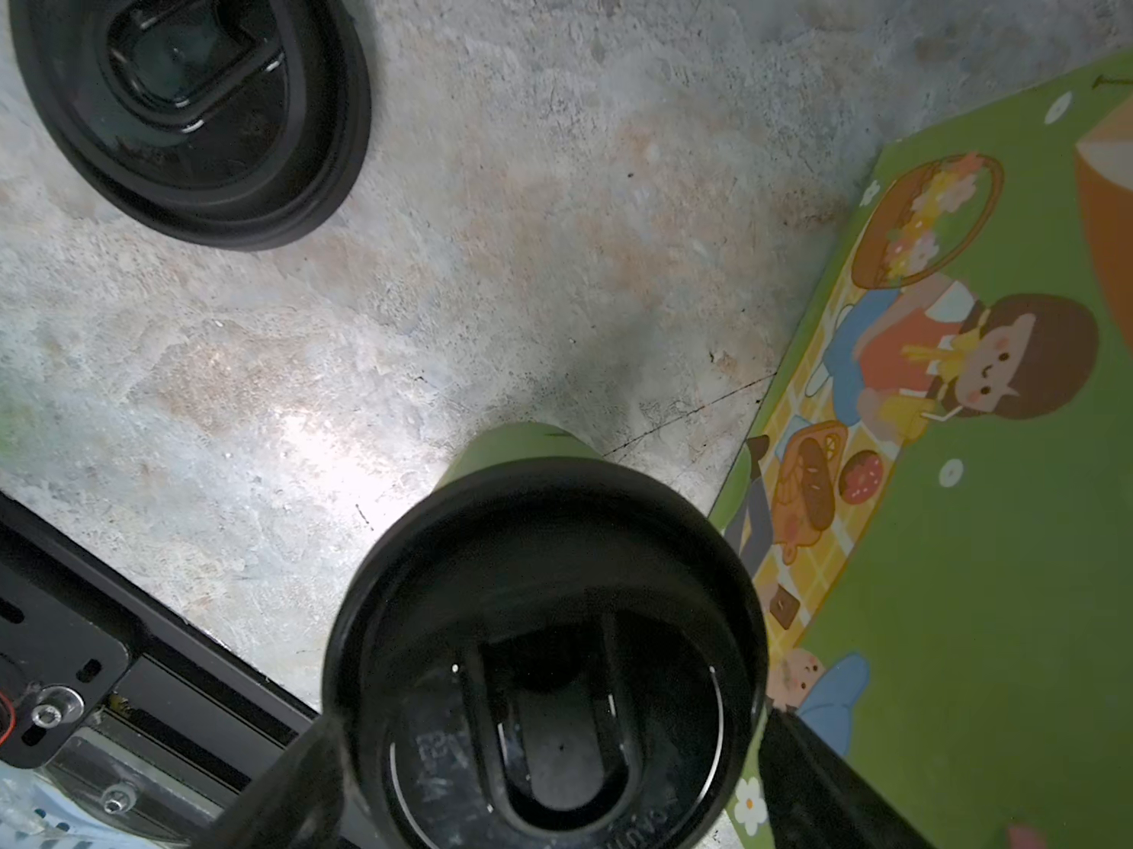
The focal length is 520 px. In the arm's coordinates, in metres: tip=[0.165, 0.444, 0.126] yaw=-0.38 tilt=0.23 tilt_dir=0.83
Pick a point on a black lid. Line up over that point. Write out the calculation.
Black lid: pixel (204, 103)
Going straight down, the gripper lands at: (547, 744)
Offset right in the picture ≈ -0.086 m
Offset up in the picture ≈ 0.123 m
Picture right, in the arm's axes = (cos(yaw), sin(yaw)) = (cos(-0.38), sin(-0.38)) = (0.929, -0.371)
Picture up, in the arm's axes = (-sin(yaw), cos(yaw)) = (0.371, 0.929)
Move = offset right * picture right + offset up * picture up = -0.086 * (0.929, -0.371) + 0.123 * (0.371, 0.929) = (-0.034, 0.146) m
New position = tip + move = (0.165, 0.444) + (-0.034, 0.146) = (0.131, 0.590) m
Distance to move = sqrt((-0.034)^2 + 0.146^2) = 0.150 m
Lined up before moving (within 0.02 m)? 0.150 >= 0.02, so no
